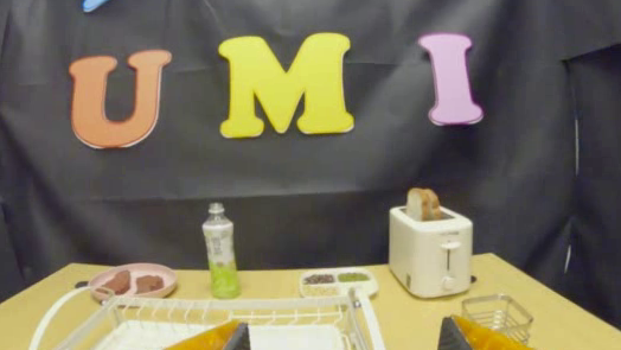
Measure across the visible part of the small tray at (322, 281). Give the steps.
True size ~ 16.3 cm
Opposite edges: (299, 281), (377, 281)
Size in pixels = 377 - 299 = 78 px
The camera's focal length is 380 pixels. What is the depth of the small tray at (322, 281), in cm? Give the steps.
Depth = focal length * true size / size in pixels = 380 * 16.3 / 78 = 79.4 cm
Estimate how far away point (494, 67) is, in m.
1.034
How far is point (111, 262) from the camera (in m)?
0.891
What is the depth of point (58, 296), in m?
0.598
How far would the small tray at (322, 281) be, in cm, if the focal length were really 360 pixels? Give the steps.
Depth = focal length * true size / size in pixels = 360 * 16.3 / 78 = 75.2 cm
